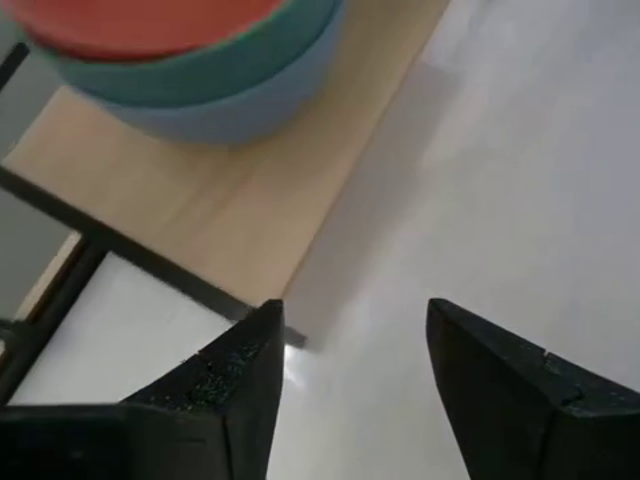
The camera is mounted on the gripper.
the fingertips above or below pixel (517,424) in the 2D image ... above
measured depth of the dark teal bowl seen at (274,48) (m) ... 0.177
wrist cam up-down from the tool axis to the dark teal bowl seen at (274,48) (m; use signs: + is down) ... -0.071
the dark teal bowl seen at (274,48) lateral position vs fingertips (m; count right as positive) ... -0.028
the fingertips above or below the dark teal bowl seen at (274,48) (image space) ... below
